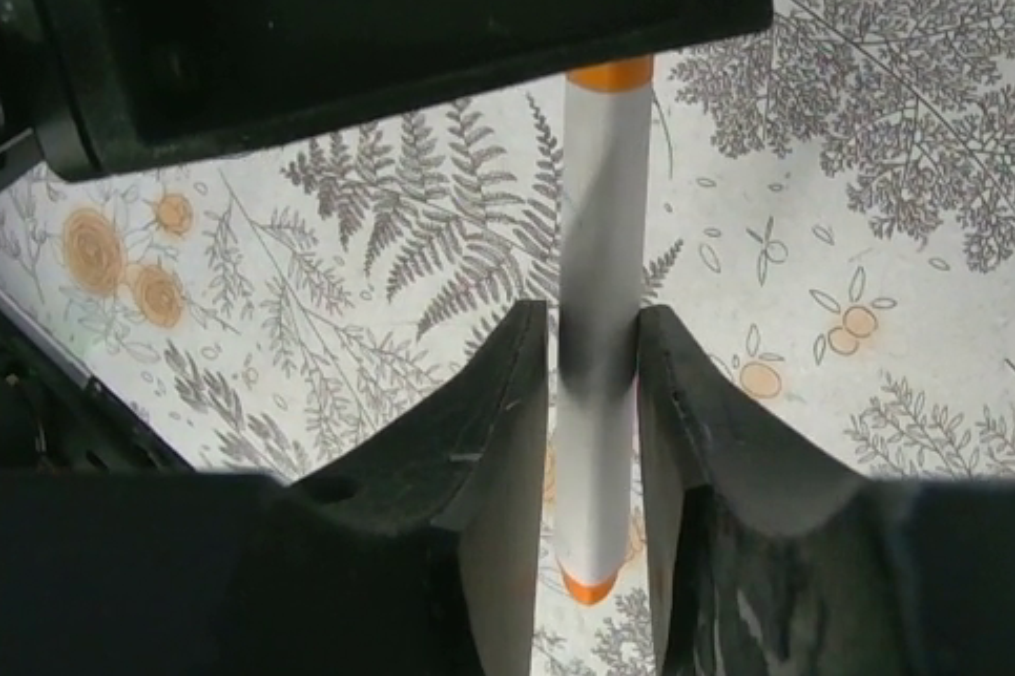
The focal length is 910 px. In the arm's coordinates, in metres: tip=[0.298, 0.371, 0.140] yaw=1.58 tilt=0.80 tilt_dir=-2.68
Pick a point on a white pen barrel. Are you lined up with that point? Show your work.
White pen barrel: pixel (612, 87)
Spot straight below the gripper: (594, 319)
Offset right in the image ≈ 0.008 m
Offset up in the image ≈ 0.038 m
Image right, in the arm's axes = (cos(yaw), sin(yaw)) = (cos(1.58), sin(1.58)) = (-0.009, 1.000)
Image up, in the arm's axes = (-sin(yaw), cos(yaw)) = (-1.000, -0.009)
Move = offset right × image right + offset up × image up = 0.008 × (-0.009, 1.000) + 0.038 × (-1.000, -0.009) = (-0.038, 0.008) m
Target = tip + move = (0.298, 0.371) + (-0.038, 0.008) = (0.260, 0.379) m
Distance to move = √((-0.038)² + 0.008²) = 0.039 m
Lined up (within 0.02 m)? 0.039 ≥ 0.02, so no
